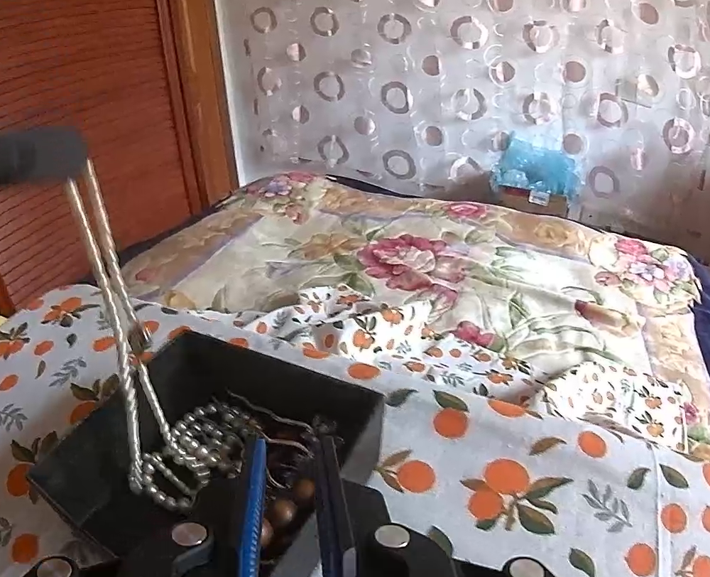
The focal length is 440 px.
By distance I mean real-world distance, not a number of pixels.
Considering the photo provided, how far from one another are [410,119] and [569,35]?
836mm

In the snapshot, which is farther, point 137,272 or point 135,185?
point 135,185

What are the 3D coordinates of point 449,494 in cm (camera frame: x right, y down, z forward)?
(5.3, 10.7, 21.0)

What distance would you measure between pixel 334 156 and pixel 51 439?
6.568 feet

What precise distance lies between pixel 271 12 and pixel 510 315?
1.792m

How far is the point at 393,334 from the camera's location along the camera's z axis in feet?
2.290

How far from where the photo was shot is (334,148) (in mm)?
2063

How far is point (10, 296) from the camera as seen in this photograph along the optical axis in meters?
0.727

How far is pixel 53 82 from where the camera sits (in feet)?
2.404

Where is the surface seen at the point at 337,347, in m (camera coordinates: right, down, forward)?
(-0.025, 0.084, 0.626)

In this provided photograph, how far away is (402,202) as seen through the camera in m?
1.307

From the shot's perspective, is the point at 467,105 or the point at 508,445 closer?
the point at 508,445

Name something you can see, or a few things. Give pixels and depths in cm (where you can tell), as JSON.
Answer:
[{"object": "pale beaded necklace", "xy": [122, 318]}, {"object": "black open box", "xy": [94, 469], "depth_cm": 18.4}]

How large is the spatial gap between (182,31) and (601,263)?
1316 mm

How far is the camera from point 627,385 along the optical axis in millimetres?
640

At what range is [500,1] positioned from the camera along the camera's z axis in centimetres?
144.5

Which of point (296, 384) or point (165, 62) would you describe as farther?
point (165, 62)

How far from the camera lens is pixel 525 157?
5.682ft
